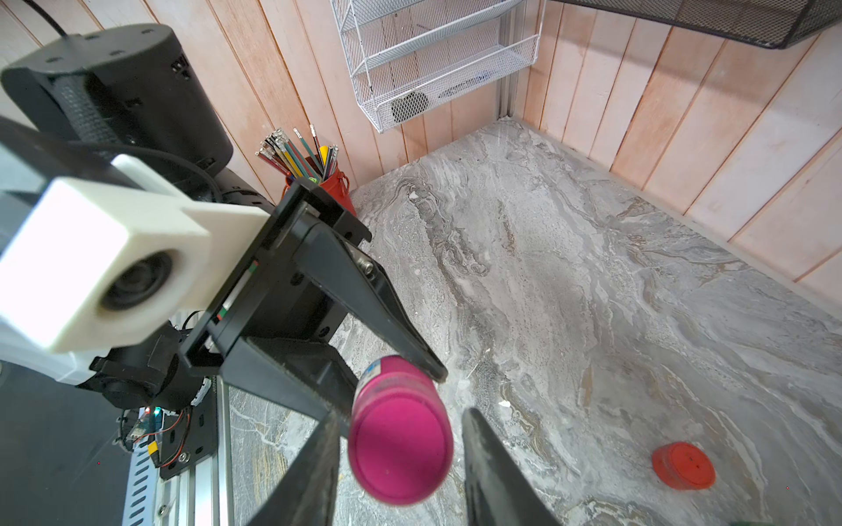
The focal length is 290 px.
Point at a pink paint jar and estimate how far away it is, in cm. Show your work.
Location: (401, 435)
Endpoints: (350, 430), (451, 430)
Apparent size = 451 - 350 = 101 px
Real size: about 3.1 cm
Distance = focal length * real size / apparent size = 290 * 3.1 / 101 = 8.9 cm
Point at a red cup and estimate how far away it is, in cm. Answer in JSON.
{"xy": [682, 466], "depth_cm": 26.1}
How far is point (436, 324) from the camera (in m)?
0.426
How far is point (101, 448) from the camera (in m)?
0.413
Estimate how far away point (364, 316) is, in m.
0.129
